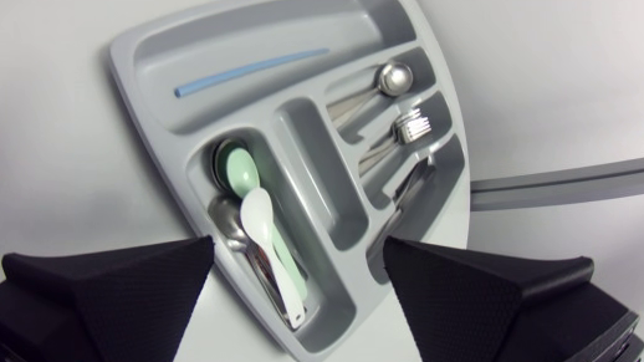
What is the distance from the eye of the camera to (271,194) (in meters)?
0.21

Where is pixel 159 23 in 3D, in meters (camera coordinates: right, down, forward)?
(-0.102, -0.100, 0.137)

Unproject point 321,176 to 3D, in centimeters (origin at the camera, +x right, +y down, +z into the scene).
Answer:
(0.0, -0.4, 23.9)

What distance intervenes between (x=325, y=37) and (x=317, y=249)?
0.741 ft

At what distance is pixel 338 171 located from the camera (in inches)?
9.01

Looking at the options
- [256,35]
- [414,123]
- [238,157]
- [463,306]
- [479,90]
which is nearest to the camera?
[463,306]

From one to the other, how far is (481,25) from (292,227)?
61.6cm

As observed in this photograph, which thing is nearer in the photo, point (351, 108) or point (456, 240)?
point (351, 108)

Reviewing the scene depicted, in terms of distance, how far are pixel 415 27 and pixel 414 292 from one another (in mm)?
364

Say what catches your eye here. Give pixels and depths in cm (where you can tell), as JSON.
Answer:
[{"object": "blue stick", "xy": [213, 80], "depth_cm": 19.4}, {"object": "green spoon", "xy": [241, 169], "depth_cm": 18.8}, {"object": "drawer tray", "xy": [164, 123]}, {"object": "metal spoon", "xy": [386, 82], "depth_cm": 33.5}, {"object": "white spoon", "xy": [264, 230], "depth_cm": 19.2}, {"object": "fork", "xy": [409, 123], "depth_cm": 35.8}]

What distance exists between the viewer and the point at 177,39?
160 millimetres

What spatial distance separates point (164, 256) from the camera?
65mm

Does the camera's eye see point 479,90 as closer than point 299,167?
No

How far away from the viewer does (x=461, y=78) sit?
0.63 metres

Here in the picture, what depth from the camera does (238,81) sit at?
0.21 metres

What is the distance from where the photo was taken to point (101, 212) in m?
0.14

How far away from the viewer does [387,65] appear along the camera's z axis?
336 millimetres

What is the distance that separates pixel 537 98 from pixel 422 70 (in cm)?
44.4
